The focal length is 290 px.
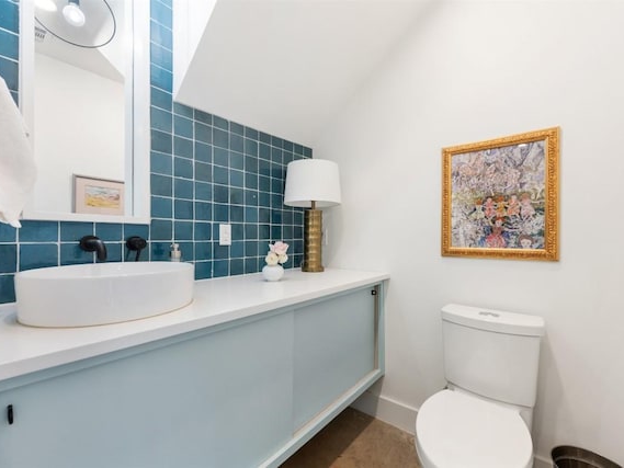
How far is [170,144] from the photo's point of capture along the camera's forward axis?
4.46 ft

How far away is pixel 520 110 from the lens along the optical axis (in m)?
1.28

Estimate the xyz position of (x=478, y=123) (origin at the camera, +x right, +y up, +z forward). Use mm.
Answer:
(815, 540, 1393)

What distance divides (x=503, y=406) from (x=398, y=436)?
26.2 inches

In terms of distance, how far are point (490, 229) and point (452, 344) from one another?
56cm

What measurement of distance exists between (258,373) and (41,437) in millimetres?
553

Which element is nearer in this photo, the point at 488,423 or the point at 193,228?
the point at 488,423

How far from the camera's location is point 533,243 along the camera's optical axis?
124 centimetres

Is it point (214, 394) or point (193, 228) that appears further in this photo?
point (193, 228)

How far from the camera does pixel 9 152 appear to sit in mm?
721

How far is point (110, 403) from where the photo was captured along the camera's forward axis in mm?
689

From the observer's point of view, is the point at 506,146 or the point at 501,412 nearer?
the point at 501,412

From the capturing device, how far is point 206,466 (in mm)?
874

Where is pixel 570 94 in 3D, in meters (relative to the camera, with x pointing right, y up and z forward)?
(1.07, 0.57, 1.17)

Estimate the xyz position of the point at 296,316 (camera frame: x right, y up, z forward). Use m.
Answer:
(-0.06, -0.33, 1.16)

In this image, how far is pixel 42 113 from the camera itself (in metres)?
1.13

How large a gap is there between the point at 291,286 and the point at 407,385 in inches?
36.9

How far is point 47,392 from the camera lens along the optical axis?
24.0 inches

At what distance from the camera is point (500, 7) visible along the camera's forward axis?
1.33 meters

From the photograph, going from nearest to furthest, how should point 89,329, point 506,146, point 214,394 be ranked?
1. point 89,329
2. point 214,394
3. point 506,146

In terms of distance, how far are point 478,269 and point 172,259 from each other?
4.70 ft

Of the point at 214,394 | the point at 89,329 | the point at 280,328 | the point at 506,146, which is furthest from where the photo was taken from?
the point at 506,146

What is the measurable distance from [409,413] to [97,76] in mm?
2270
